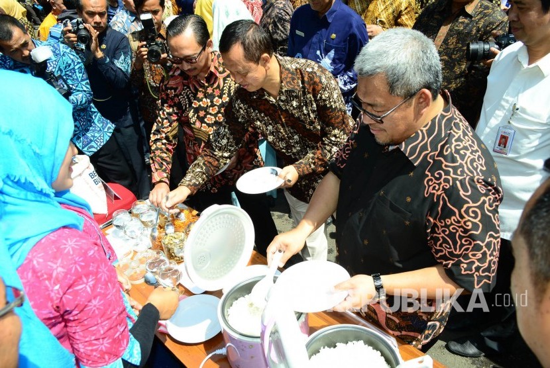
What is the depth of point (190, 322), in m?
1.426
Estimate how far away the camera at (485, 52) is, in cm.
219.3
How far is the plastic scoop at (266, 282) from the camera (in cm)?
122.9
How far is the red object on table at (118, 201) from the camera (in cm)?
229.3
